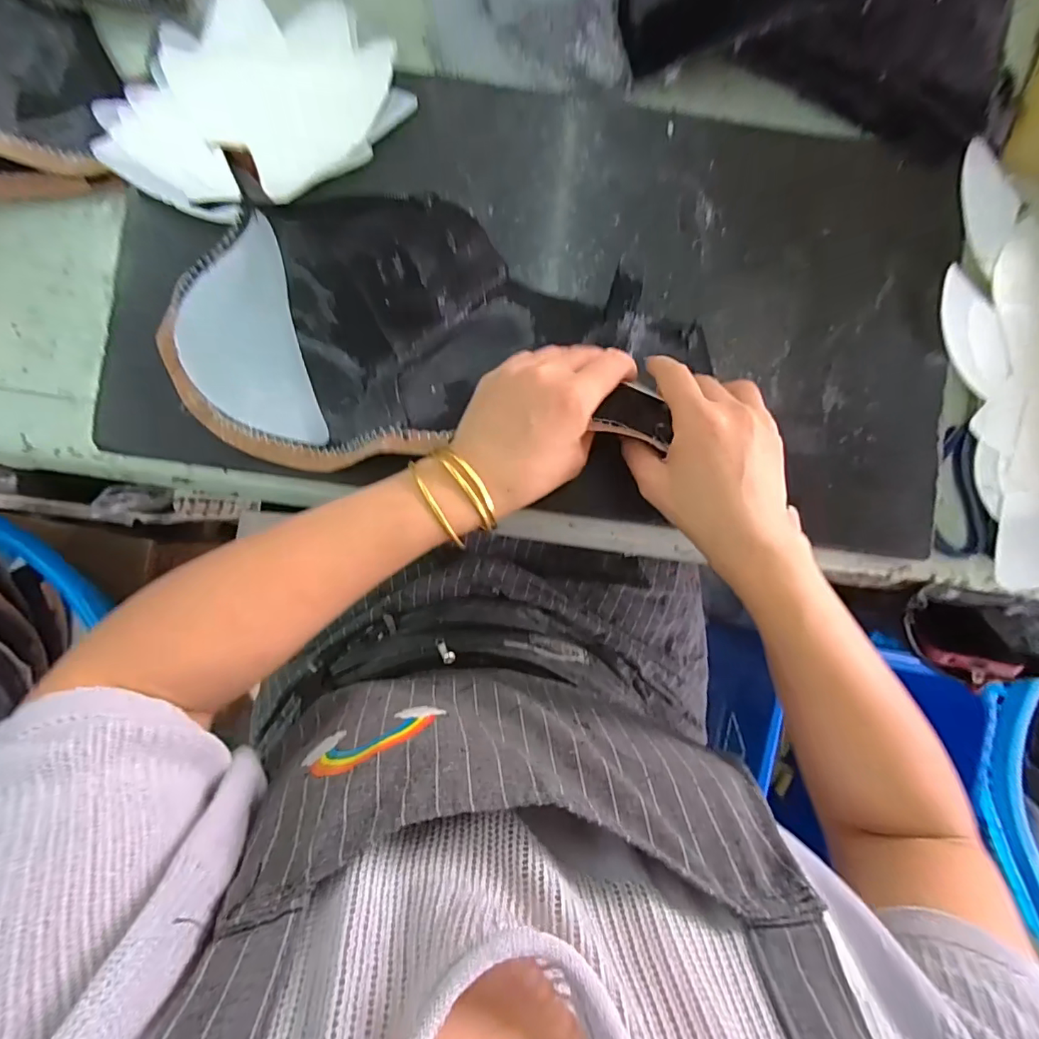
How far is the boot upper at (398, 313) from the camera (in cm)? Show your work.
Edge pixels: (192, 268), (708, 369)
Real size: about 34.1 cm
Size in pixels = sqrt((708 - 192)^2 + (369 - 268)^2) = 526 px
Focal length: about 510 px
Depth = focal length * real size / size in pixels = 510 * 34.1 / 526 = 33.1 cm
